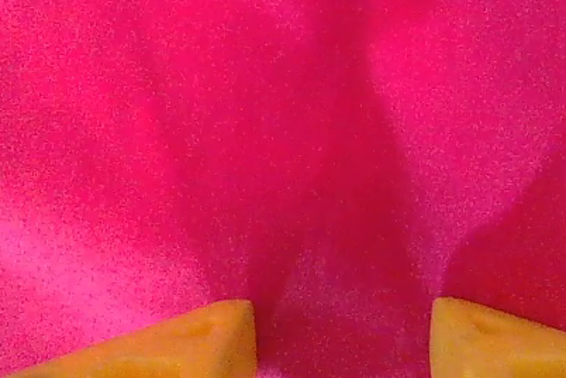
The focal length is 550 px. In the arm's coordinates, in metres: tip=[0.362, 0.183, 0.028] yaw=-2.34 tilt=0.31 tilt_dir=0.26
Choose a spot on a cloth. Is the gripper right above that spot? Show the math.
Cloth: at (302, 50)
Where the gripper would land: (346, 316)
Offset right in the image ≈ -0.008 m
Offset up in the image ≈ 0.045 m
Image right, in the arm's axes = (cos(yaw), sin(yaw)) = (cos(-2.34), sin(-2.34)) = (-0.696, -0.718)
Image up, in the arm's axes = (-sin(yaw), cos(yaw)) = (0.718, -0.696)
Move = offset right * image right + offset up * image up = -0.008 * (-0.696, -0.718) + 0.045 * (0.718, -0.696) = (0.038, -0.026) m
Goal = tip + move = (0.362, 0.183) + (0.038, -0.026) = (0.400, 0.157) m
Length of the move = sqrt(0.038^2 + (-0.026)^2) = 0.046 m
Lined up (within 0.02 m)? 0.046 >= 0.02, so no
